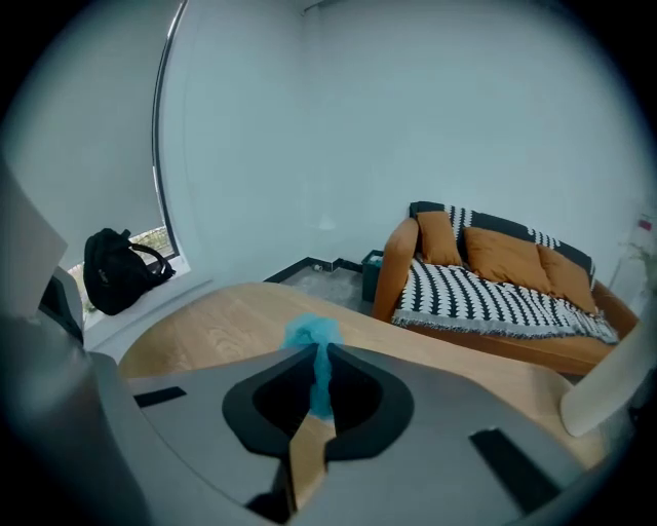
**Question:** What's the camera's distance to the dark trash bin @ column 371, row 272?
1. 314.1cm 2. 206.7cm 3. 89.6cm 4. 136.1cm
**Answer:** 3. 89.6cm

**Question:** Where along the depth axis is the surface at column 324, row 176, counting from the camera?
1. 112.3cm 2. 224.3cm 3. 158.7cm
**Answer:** 1. 112.3cm

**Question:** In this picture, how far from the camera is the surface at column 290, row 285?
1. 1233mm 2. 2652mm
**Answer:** 1. 1233mm

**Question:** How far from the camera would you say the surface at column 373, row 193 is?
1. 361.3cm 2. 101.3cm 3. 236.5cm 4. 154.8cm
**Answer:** 2. 101.3cm

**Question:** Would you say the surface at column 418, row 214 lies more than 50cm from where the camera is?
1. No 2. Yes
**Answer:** 2. Yes

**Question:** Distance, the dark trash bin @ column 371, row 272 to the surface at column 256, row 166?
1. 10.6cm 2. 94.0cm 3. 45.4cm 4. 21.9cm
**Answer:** 2. 94.0cm

